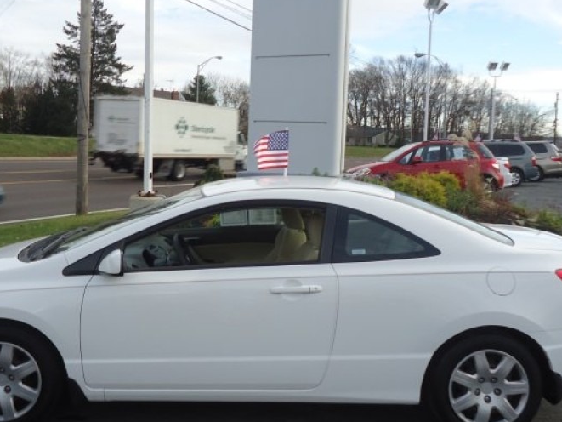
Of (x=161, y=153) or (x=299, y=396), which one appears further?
(x=161, y=153)

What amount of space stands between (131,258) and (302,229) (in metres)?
1.07

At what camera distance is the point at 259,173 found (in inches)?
356

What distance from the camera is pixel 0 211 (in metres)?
14.9

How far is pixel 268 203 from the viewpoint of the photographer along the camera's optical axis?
362 cm

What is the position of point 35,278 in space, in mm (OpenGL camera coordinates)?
(-1426, -392, -3396)

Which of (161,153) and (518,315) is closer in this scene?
(518,315)

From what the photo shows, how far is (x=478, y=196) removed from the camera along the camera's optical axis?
33.2 feet

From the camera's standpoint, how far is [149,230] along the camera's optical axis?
350 centimetres

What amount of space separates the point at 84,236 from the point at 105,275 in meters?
0.52

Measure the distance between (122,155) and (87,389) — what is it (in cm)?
2301

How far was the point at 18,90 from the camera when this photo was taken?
65.6m

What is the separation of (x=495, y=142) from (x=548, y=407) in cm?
2298

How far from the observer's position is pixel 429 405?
11.6 feet

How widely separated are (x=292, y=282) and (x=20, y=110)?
6451cm

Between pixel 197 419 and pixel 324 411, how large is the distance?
81cm

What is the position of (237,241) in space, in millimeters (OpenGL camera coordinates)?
(-316, -215, -4298)

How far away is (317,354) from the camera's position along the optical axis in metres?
3.43

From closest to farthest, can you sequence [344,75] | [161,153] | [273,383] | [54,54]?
1. [273,383]
2. [344,75]
3. [161,153]
4. [54,54]

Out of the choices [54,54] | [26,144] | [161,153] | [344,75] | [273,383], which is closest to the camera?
[273,383]

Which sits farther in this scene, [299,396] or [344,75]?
[344,75]

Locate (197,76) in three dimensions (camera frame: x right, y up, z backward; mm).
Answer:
(-8310, 13337, -58389)

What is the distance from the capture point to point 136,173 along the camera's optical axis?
86.8ft
